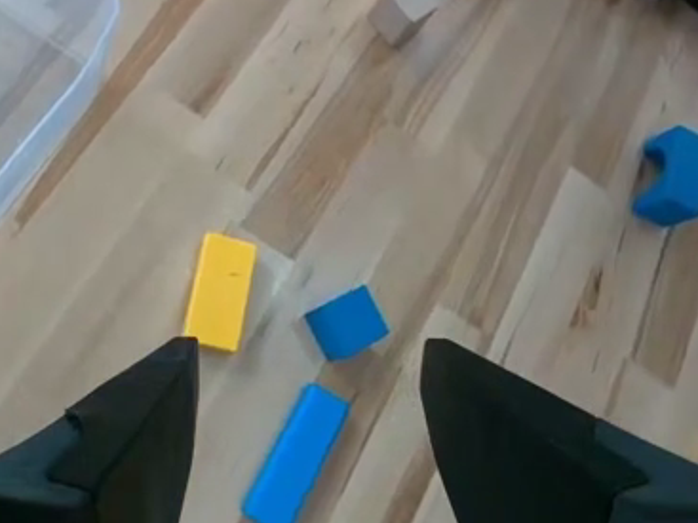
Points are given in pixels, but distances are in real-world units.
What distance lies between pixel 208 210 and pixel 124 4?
0.137 m

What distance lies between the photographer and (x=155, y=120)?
0.346 meters

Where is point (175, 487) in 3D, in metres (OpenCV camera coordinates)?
(-0.025, 0.032, 0.084)

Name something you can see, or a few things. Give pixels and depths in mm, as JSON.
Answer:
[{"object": "yellow block", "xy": [221, 288], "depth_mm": 324}, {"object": "blue bar", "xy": [295, 457], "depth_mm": 319}, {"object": "blue cube", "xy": [347, 322], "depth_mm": 332}]

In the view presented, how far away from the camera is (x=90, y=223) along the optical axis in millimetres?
319

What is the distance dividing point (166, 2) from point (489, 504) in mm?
363

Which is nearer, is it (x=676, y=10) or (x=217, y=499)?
(x=217, y=499)

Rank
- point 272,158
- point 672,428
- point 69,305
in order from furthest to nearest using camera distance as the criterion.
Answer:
point 672,428, point 272,158, point 69,305

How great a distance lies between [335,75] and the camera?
0.399 meters

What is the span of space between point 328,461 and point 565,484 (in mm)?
286

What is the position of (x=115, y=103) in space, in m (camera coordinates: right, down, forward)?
(-0.134, -0.091, 0.339)

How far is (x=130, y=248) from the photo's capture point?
324 millimetres

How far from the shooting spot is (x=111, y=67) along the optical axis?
343 mm

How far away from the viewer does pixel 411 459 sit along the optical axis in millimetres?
359

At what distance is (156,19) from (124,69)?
0.131 ft

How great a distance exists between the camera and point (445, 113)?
0.424 meters

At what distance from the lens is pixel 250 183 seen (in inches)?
14.15

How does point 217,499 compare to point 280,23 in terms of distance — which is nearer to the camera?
point 217,499
